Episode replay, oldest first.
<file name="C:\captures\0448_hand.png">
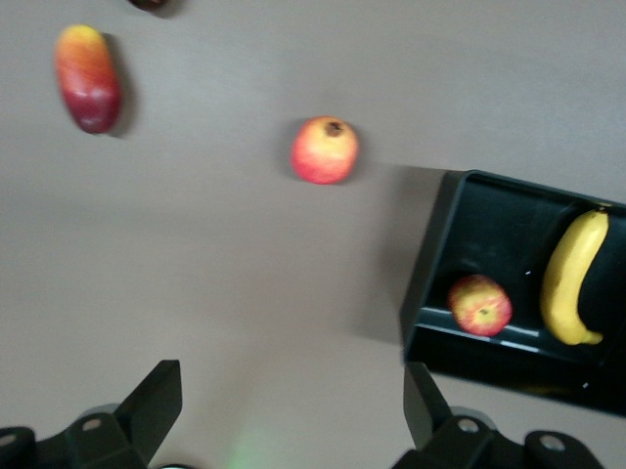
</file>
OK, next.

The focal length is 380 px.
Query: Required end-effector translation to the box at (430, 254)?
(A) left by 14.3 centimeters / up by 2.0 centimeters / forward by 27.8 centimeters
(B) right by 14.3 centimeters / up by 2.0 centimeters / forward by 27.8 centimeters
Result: (B) right by 14.3 centimeters / up by 2.0 centimeters / forward by 27.8 centimeters
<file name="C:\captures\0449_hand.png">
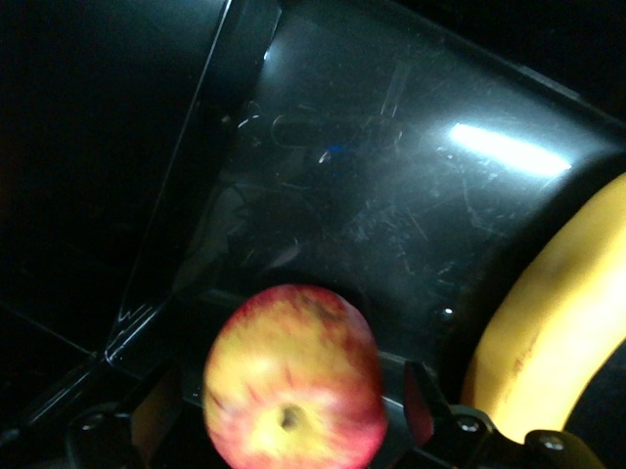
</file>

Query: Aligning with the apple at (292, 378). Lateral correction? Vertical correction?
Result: Right by 0.2 centimeters / up by 1.6 centimeters.
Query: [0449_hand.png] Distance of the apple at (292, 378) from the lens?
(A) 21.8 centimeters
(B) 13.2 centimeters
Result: (B) 13.2 centimeters
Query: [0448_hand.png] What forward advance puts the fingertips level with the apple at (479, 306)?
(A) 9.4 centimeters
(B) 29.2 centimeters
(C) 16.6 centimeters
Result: (B) 29.2 centimeters
